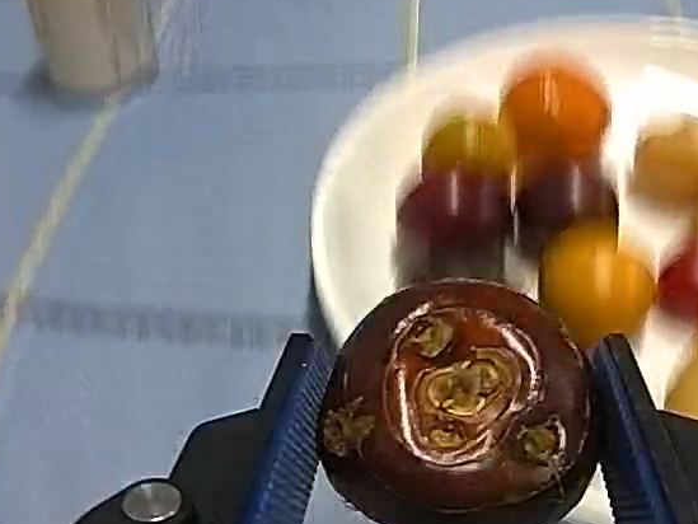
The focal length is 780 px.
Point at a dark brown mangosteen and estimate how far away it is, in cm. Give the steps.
Location: (458, 417)
Edge pixels: (319, 412), (593, 412)
Size in pixels = 593 - 319 = 274 px
Real size ≈ 3.9 cm
Depth = focal length · real size / size in pixels = 780 · 3.9 / 274 = 11.1 cm
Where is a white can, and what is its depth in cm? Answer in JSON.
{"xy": [83, 10], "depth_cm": 35.2}
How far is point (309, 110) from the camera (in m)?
0.375
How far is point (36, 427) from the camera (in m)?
0.229
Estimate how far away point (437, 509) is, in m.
0.097
